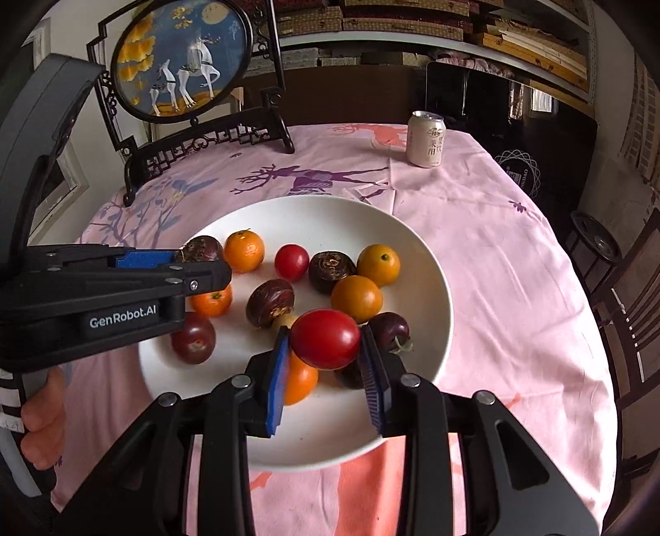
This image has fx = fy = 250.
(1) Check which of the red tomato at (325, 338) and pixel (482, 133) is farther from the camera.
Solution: Pixel (482, 133).
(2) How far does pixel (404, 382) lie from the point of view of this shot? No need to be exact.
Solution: 7 centimetres.
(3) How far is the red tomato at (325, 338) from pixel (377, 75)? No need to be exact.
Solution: 113 centimetres.
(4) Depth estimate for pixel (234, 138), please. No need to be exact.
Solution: 47 centimetres.
